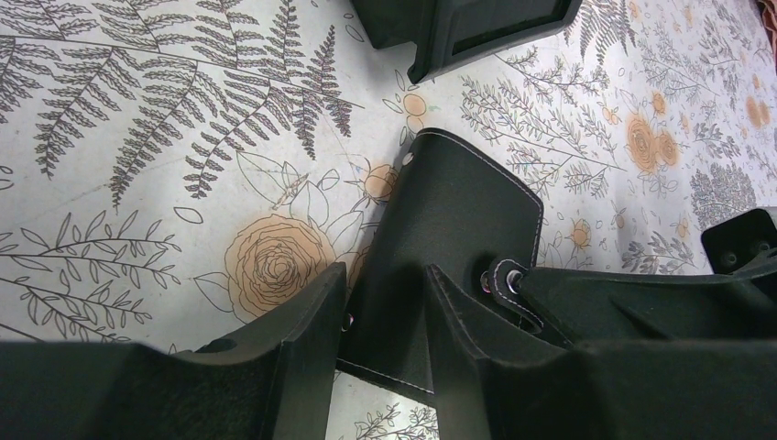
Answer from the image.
With respect to the gripper tips, the lateral displacement of the stitched black cover at pixel (462, 217) is 32 millimeters to the right.
Looking down the gripper's axis, the fingertips are behind the stitched black cover at pixel (462, 217) by 26 millimeters.
Distance from the claw tips to the rigid black open-topped box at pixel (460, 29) is estimated at 99 millimeters.
